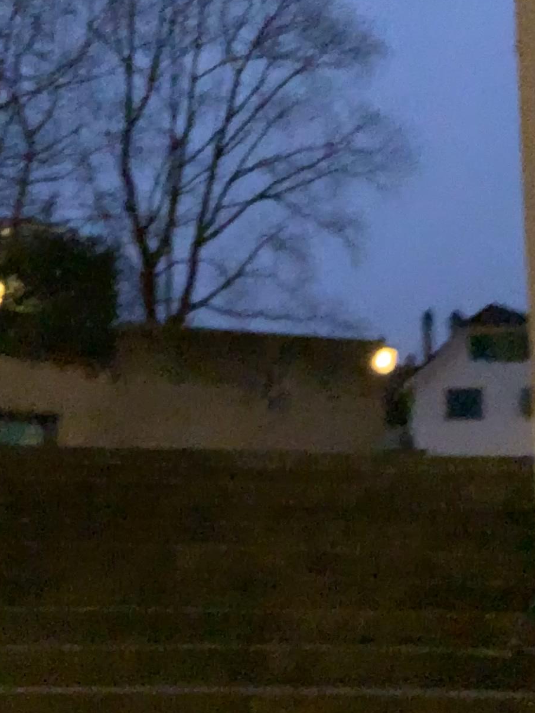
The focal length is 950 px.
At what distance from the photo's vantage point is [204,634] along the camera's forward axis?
4424 millimetres

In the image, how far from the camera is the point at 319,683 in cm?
407

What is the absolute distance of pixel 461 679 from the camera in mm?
4142

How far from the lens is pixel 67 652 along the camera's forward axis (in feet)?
13.9

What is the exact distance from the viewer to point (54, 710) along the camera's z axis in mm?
3785

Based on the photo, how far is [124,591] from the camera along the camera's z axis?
4.86 m

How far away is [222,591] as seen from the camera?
4.92 meters
